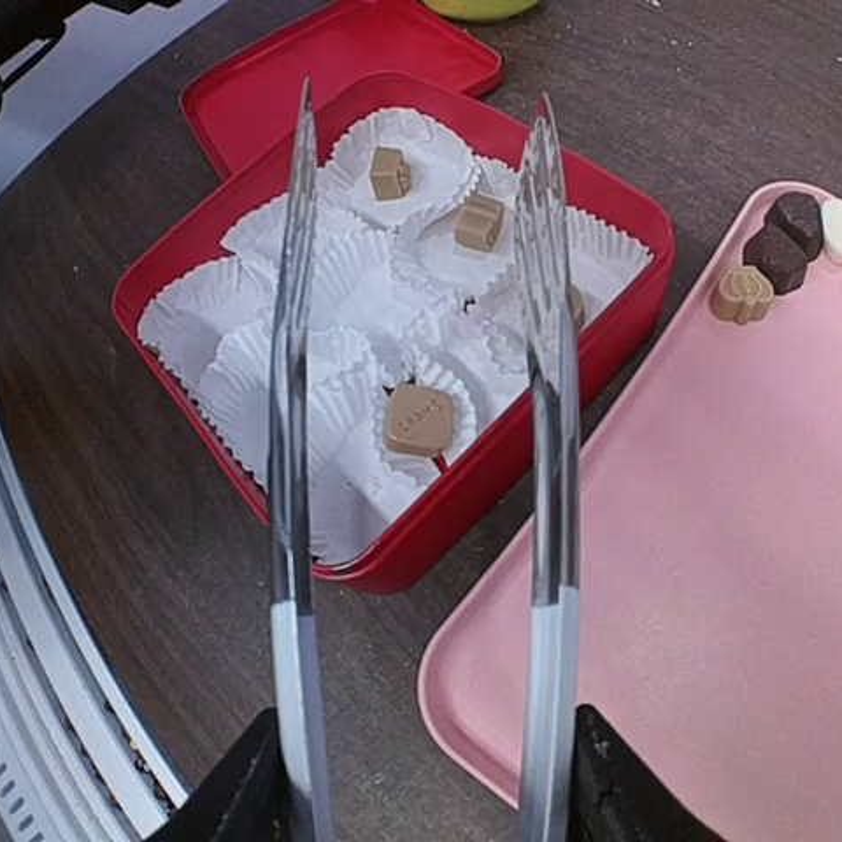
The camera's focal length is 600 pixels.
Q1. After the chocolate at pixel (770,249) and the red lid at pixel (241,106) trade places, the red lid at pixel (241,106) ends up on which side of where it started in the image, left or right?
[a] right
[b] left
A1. a

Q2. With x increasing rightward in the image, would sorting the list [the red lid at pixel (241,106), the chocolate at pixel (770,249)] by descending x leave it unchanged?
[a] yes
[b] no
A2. b

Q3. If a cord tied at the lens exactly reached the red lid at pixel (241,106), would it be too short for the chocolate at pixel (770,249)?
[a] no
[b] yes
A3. a

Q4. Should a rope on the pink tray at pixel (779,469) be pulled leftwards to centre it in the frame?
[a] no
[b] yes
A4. b

